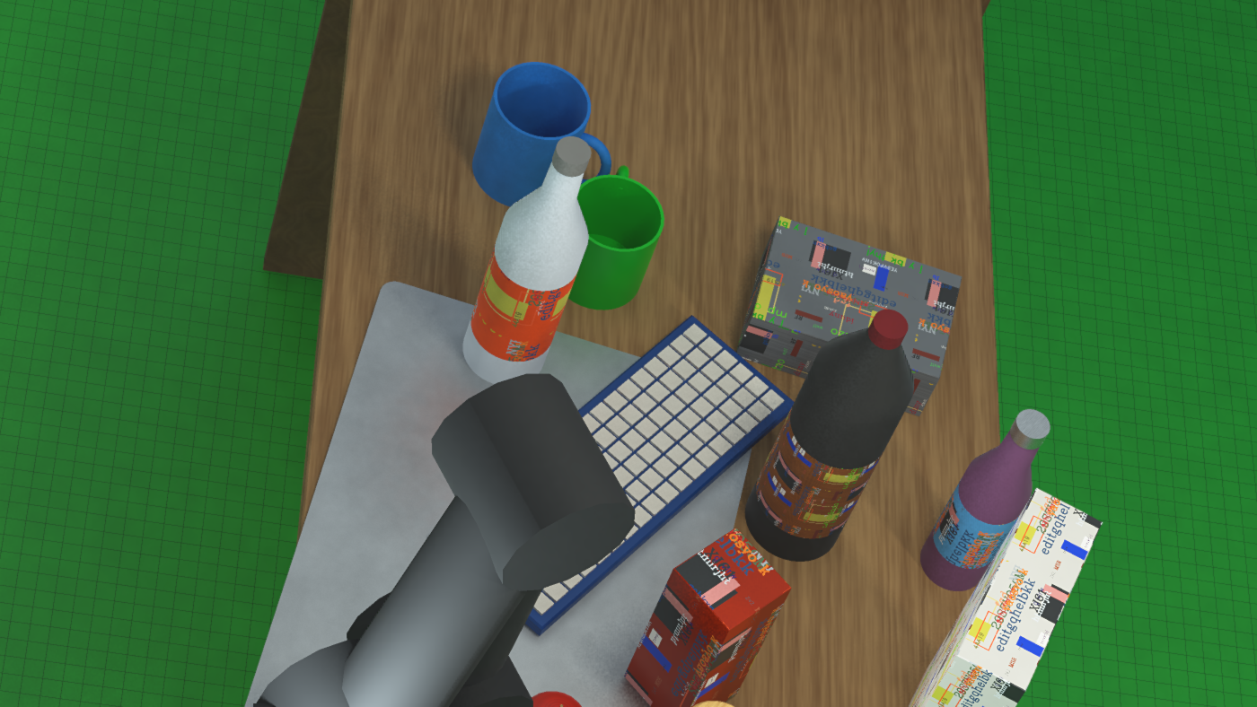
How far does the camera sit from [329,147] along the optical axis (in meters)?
3.722

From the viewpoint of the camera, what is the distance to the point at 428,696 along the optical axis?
97.32 inches

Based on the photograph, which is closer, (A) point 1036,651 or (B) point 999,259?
(A) point 1036,651

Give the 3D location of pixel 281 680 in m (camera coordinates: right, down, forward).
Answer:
(-0.254, 0.240, 2.500)

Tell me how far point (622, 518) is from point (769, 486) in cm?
56.8

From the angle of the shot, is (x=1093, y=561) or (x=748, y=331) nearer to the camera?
(x=748, y=331)

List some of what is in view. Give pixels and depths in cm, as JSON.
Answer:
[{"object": "bottle", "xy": [831, 440], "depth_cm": 289.2}]

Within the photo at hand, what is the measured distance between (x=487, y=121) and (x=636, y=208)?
0.160 metres

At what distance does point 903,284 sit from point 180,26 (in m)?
1.253

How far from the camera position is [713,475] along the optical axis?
3057 mm

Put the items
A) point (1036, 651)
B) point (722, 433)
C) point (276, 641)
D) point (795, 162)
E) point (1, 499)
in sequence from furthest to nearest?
point (1, 499), point (795, 162), point (722, 433), point (276, 641), point (1036, 651)

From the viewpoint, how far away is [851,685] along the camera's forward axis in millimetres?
2984

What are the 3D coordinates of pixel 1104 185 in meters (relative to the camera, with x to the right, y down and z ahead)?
(0.597, -0.211, 4.273)

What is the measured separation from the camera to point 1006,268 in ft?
13.647

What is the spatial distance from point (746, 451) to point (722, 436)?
0.028 m

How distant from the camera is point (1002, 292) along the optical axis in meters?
4.137

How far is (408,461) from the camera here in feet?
9.869

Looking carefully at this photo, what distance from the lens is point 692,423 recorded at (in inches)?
121.27
